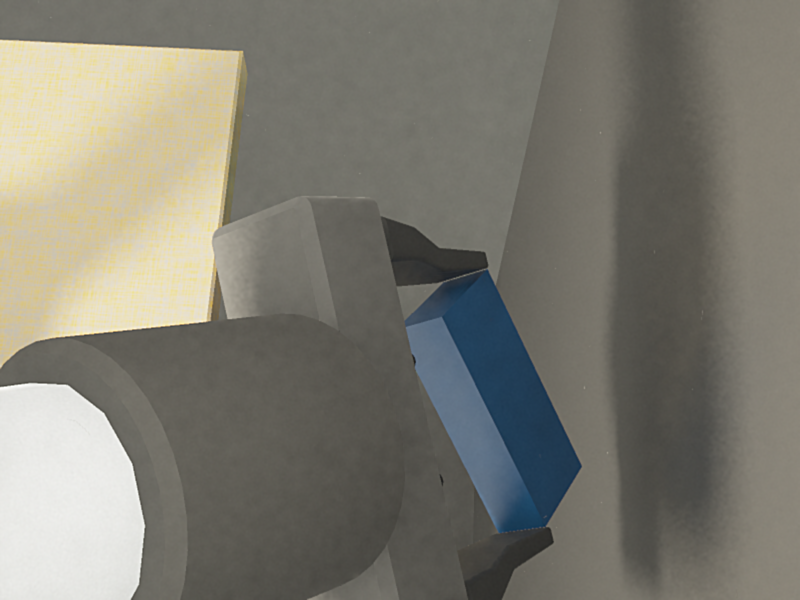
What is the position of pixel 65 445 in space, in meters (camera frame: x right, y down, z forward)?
(-0.063, 0.027, 0.213)

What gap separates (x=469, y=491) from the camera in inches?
50.04

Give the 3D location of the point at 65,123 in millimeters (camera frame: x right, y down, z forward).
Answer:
(-211, -111, 716)

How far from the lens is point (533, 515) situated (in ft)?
1.19

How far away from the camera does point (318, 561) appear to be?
0.833ft

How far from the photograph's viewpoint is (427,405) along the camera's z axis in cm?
130.9

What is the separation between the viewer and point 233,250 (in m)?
0.31

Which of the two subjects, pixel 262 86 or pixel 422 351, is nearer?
pixel 422 351

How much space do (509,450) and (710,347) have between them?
7.8 centimetres

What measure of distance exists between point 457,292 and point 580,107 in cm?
24.8

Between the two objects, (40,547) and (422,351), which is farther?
(422,351)

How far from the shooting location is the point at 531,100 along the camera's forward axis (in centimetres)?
146.8

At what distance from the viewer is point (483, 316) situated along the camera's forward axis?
363 millimetres

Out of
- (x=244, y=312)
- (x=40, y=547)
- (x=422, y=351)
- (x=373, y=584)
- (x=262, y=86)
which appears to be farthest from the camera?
(x=262, y=86)

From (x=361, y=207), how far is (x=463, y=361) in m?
0.07

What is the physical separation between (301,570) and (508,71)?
1.30 metres

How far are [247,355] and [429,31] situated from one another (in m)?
1.31

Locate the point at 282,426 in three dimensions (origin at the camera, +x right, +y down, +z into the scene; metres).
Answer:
(-0.025, 0.027, 0.242)

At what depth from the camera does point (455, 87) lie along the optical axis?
1474mm

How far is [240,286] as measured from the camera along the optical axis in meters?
0.30

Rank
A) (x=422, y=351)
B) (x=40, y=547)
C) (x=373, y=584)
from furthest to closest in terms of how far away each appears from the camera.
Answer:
1. (x=422, y=351)
2. (x=373, y=584)
3. (x=40, y=547)

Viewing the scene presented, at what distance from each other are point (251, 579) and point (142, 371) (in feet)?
0.16
